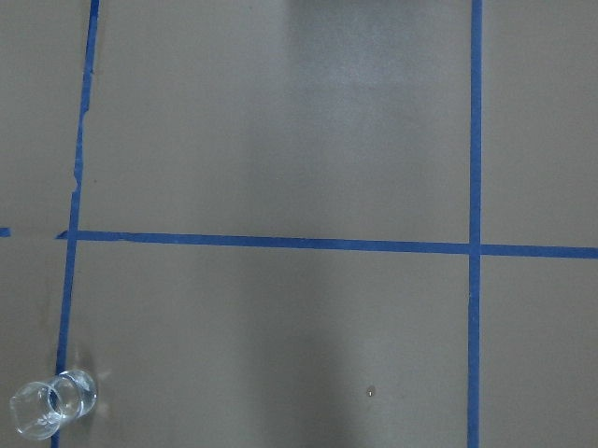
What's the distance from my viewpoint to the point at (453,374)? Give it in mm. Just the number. 395
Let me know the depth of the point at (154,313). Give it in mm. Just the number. 431
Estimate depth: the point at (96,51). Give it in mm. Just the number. 463
